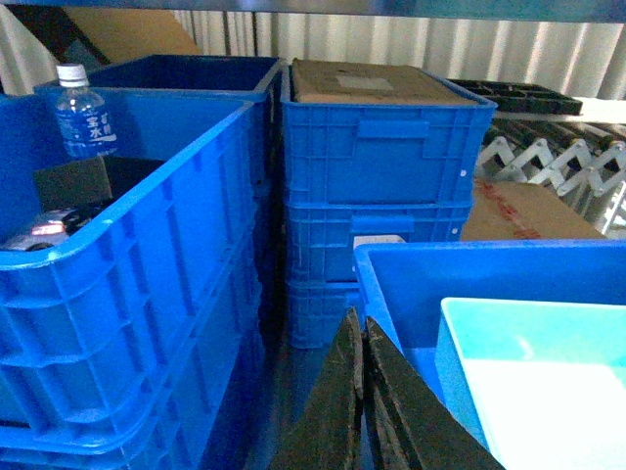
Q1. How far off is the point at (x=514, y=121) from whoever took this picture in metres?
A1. 1.16

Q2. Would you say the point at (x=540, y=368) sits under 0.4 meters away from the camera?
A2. no

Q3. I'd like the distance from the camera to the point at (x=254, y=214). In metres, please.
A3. 0.60

